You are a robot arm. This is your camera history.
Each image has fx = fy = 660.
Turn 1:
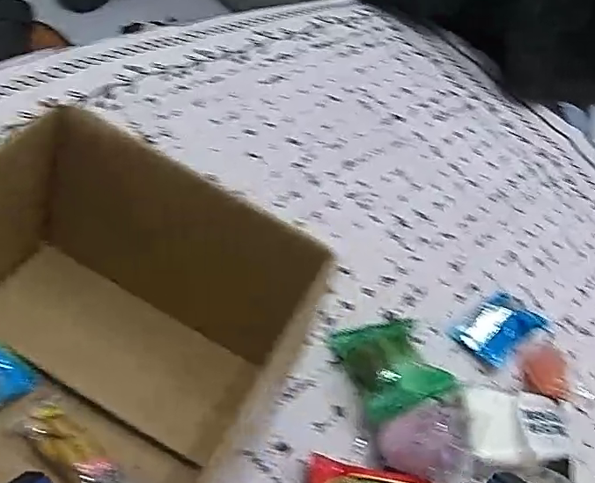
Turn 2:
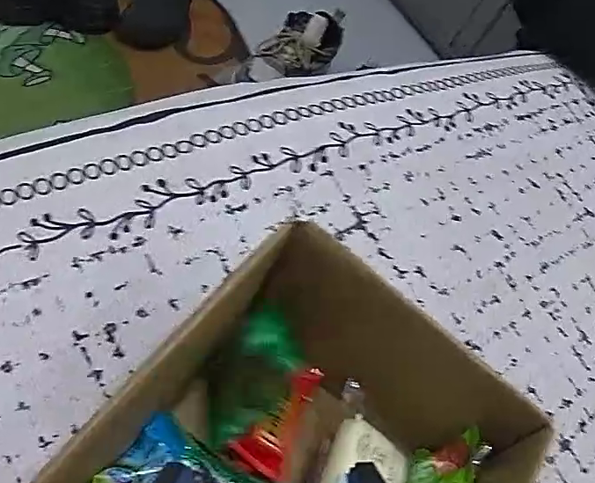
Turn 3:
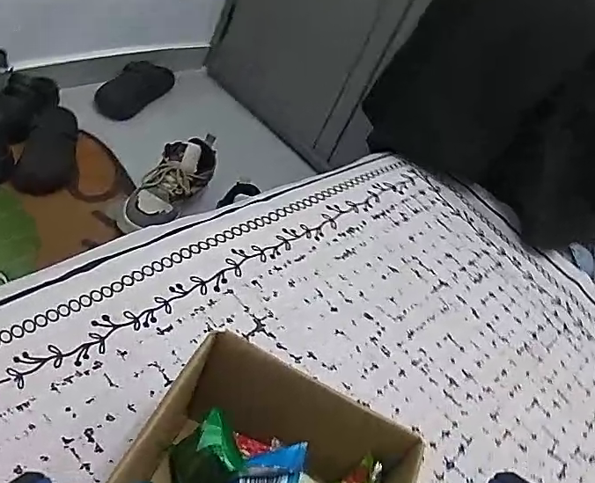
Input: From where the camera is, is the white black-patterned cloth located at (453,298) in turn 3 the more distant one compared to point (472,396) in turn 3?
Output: yes
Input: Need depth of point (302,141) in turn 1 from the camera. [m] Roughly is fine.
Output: About 0.48 meters from the camera.
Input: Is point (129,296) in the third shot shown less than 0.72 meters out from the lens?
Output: yes
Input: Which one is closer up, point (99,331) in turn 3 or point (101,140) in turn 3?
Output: Going with point (99,331) in turn 3.
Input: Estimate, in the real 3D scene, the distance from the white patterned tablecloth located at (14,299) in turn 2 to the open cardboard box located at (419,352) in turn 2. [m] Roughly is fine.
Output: Roughly 0.20 meters.
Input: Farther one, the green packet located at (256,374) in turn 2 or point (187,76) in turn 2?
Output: I'd go with point (187,76) in turn 2.
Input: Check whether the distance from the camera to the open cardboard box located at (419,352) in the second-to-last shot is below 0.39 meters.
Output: yes
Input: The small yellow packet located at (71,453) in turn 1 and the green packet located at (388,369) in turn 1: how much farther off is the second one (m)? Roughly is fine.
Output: 0.08 meters farther.
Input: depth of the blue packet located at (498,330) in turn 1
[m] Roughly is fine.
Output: I'd say 0.40 meters.
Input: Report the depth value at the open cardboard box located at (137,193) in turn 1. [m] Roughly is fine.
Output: Approximately 0.30 meters.
